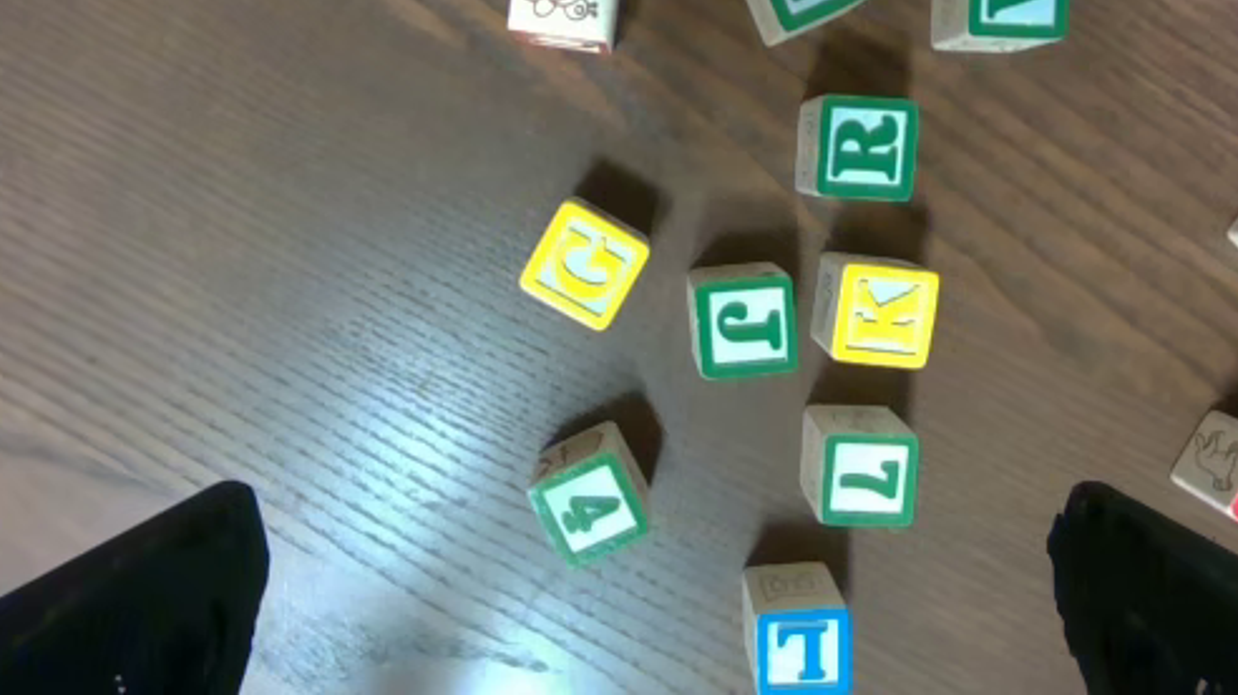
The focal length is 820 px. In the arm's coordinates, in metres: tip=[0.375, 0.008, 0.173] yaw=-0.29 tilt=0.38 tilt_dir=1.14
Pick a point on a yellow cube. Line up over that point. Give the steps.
Yellow cube: at (587, 258)
Going straight down, the gripper lands at: (620, 314)
Error right in the picture ≈ -0.010 m
Error up in the picture ≈ 0.017 m
Picture right, in the arm's axes = (cos(yaw), sin(yaw)) = (cos(-0.29), sin(-0.29)) = (0.958, -0.286)
Picture up, in the arm's axes = (-sin(yaw), cos(yaw)) = (0.286, 0.958)
Move = error right × picture right + error up × picture up = -0.010 × (0.958, -0.286) + 0.017 × (0.286, 0.958) = (-0.005, 0.019) m
Goal = tip + move = (0.375, 0.008) + (-0.005, 0.019) = (0.370, 0.027) m
Distance to move = √((-0.005)² + 0.019²) = 0.01965 m
Lined up to begin with (within 0.02 m)? 0.01965 < 0.02, so yes
